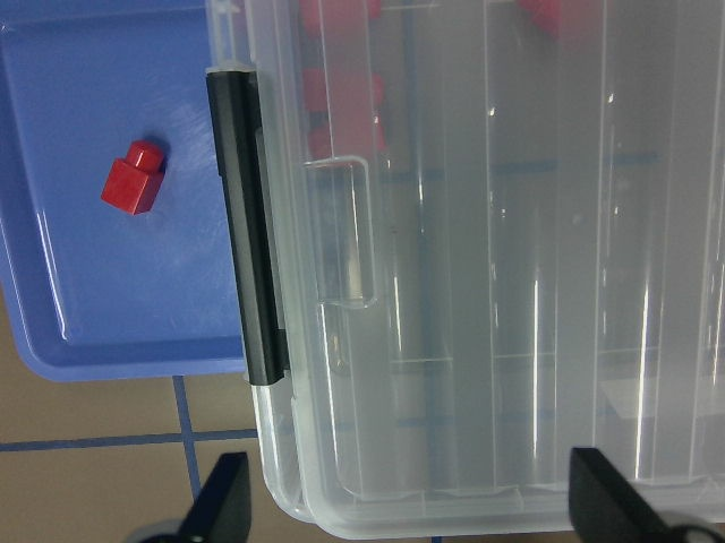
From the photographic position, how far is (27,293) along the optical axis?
46.0 cm

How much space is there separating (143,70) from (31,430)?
363 mm

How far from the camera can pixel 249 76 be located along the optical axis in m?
0.274

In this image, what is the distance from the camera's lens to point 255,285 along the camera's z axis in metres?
0.296

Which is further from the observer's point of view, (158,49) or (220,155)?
(158,49)

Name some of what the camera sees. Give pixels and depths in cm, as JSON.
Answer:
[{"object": "red block", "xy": [133, 181], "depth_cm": 42.4}]

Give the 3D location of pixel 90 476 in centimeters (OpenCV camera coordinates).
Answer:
(-27.7, 20.5, 52.7)

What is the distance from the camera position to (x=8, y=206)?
1.452 ft

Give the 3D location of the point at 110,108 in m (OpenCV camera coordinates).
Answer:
(-0.214, -0.140, 0.441)

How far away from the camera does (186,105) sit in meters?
0.440

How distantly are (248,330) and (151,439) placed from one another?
0.944 feet

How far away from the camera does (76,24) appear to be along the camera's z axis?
42.5cm

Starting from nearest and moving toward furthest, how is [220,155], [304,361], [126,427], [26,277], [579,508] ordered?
[579,508]
[220,155]
[304,361]
[26,277]
[126,427]

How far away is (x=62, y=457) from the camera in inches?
20.57

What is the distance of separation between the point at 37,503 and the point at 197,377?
0.228 m

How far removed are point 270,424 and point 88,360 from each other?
246mm

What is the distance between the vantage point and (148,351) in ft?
1.571

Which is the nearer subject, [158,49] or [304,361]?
[304,361]
